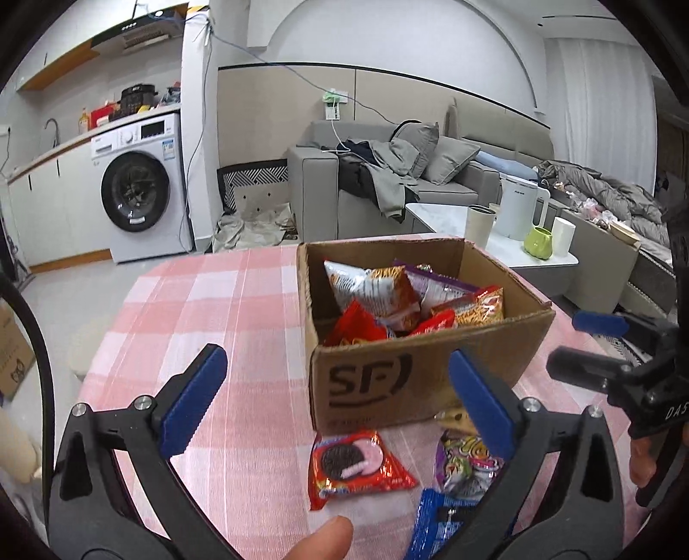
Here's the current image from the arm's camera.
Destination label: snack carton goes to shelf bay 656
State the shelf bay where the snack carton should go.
Bay 656
Estimate the distance between the camera and the red cookie packet seen at <358, 468>. Measure in millimetres.
152
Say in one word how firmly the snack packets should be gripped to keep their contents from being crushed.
Gently
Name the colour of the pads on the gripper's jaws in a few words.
Dark blue
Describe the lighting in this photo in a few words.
Bright and fairly even
